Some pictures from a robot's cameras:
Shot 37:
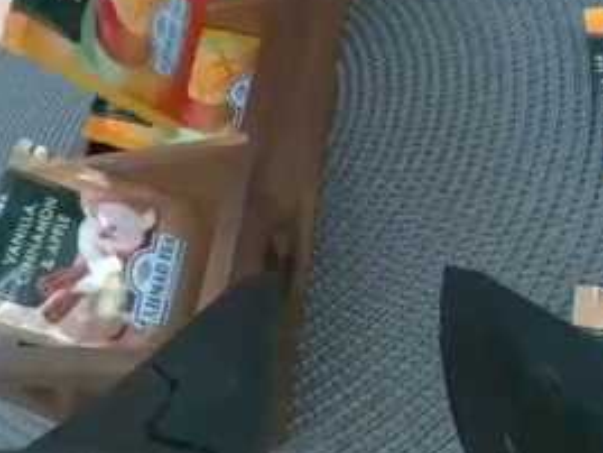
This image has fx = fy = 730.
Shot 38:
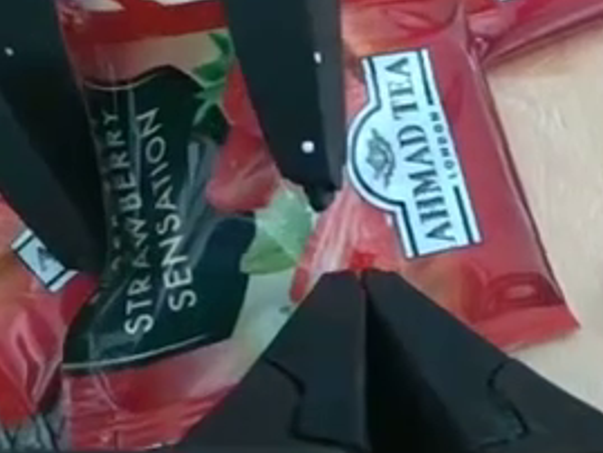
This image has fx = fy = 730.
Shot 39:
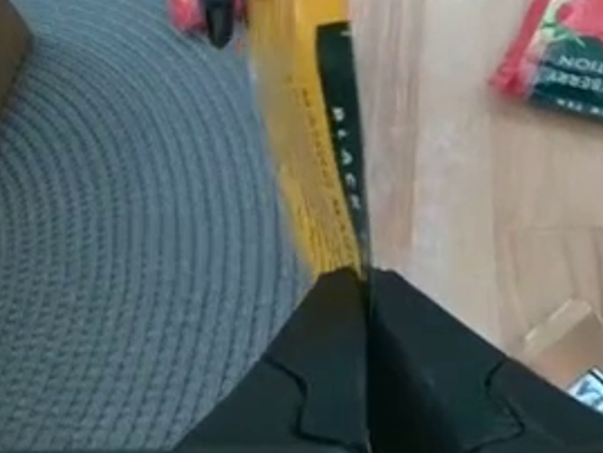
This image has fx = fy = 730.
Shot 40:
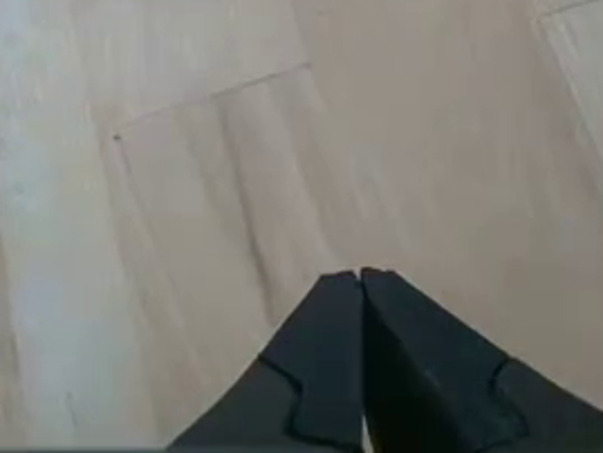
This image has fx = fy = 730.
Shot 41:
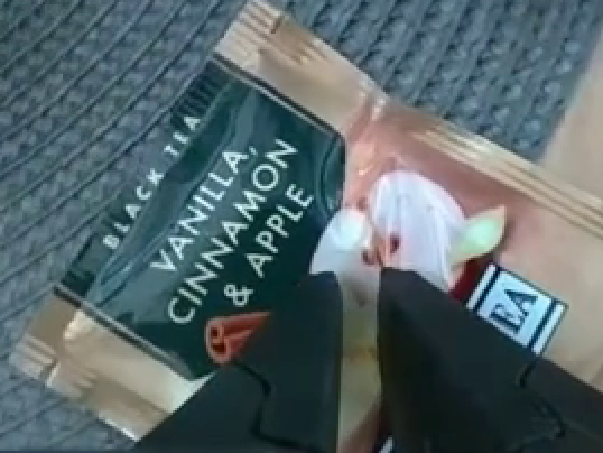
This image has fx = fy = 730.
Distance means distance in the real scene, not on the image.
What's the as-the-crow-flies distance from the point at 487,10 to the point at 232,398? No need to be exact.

84 millimeters

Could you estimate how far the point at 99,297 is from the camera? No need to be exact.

122 millimeters

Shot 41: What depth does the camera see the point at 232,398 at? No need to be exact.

68 millimeters

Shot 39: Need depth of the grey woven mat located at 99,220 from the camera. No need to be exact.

241 millimeters

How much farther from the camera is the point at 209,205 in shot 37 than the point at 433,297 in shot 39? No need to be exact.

55 millimeters

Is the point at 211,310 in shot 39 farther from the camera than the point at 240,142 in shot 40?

yes

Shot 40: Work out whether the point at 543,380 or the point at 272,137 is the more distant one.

the point at 272,137

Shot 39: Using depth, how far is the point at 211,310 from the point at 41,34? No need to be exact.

160 millimeters

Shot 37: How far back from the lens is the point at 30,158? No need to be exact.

247 millimeters

